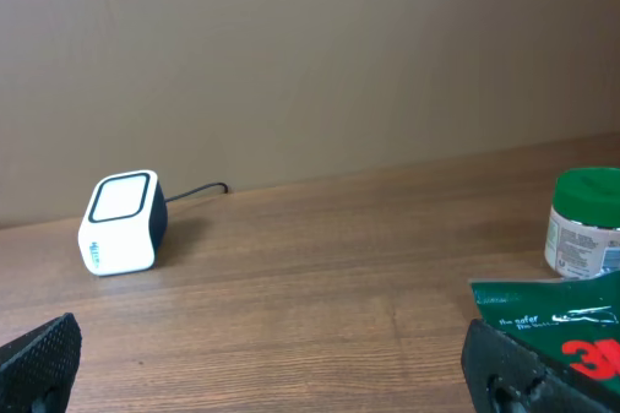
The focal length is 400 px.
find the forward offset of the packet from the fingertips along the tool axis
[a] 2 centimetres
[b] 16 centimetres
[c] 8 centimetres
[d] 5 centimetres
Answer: b
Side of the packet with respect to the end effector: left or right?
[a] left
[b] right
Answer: b
